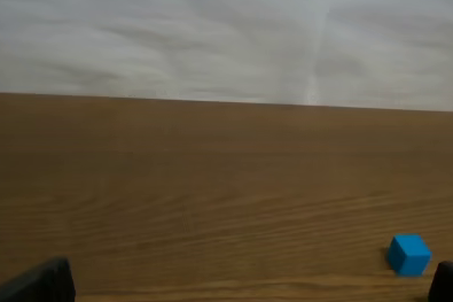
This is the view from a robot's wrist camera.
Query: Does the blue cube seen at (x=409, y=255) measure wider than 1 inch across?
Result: yes
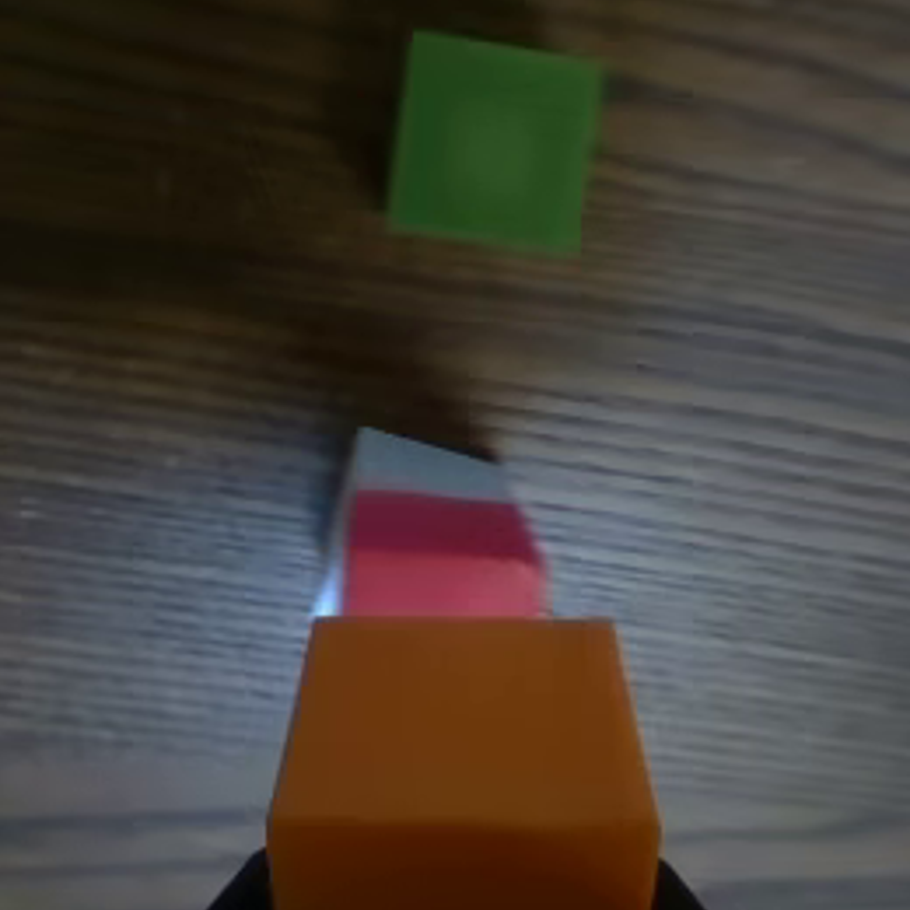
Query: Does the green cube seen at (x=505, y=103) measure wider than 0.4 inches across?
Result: yes
